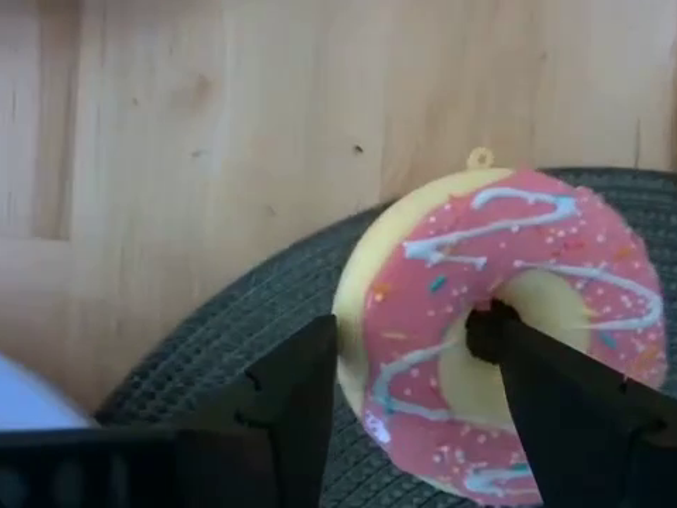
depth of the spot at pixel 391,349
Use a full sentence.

Looking through the camera, the spot at pixel 391,349 is about 0.10 meters away.

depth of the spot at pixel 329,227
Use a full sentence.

Looking through the camera, the spot at pixel 329,227 is about 0.14 meters away.

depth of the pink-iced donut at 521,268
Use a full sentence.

Looking through the camera, the pink-iced donut at 521,268 is about 0.10 meters away.

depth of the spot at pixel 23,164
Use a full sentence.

Looking through the camera, the spot at pixel 23,164 is about 0.14 meters away.

